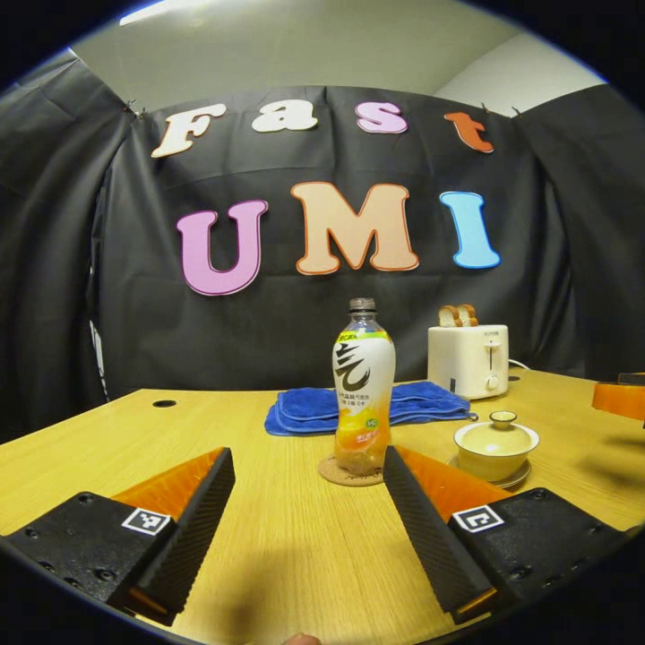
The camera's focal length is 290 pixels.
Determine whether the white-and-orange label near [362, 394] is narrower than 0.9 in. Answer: nope
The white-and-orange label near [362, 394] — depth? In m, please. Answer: approximately 0.25 m
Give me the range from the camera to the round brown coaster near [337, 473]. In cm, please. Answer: approximately 27 cm
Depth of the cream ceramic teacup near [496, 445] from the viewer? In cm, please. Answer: approximately 19 cm
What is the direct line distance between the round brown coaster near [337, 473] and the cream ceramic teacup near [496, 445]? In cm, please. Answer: approximately 16 cm
